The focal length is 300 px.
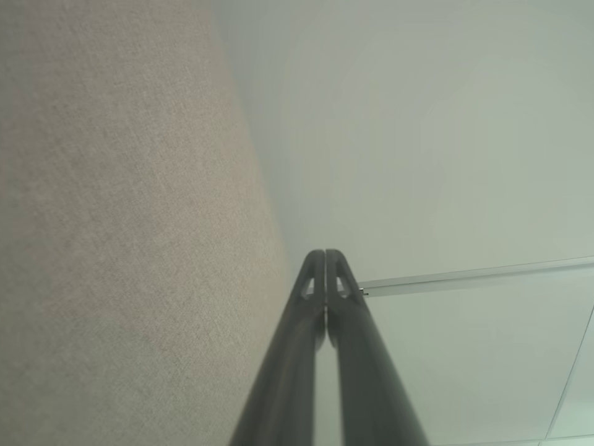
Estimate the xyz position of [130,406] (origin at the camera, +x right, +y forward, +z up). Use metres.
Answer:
(-0.095, 0.176, -0.105)

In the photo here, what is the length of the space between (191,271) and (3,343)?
0.393 ft

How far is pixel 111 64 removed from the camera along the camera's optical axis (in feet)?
0.638

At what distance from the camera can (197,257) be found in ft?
0.820

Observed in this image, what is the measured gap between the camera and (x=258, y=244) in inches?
15.02

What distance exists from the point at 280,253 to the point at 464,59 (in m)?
0.448

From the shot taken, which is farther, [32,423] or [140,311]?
[140,311]

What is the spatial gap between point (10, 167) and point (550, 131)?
0.703 meters

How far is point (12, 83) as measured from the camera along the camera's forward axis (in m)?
0.141

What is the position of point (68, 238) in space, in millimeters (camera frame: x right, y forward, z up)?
(-111, 156, -8)

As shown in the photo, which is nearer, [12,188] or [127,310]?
[12,188]

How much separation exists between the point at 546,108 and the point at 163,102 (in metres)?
0.609

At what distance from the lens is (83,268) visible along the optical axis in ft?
0.530

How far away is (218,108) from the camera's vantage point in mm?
332

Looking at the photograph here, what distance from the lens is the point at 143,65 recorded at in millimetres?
222

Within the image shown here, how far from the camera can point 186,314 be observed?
0.228 metres

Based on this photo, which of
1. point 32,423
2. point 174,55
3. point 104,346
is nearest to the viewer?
point 32,423

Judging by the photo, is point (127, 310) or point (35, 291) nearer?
point (35, 291)

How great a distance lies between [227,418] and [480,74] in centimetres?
61.6

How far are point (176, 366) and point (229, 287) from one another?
0.296 feet

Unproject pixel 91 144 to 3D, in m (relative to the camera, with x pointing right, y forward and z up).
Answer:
(-0.110, 0.175, 0.043)

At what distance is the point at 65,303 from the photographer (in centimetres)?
15.1

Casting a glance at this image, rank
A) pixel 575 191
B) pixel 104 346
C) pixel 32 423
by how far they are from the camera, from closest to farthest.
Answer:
pixel 32 423 < pixel 104 346 < pixel 575 191
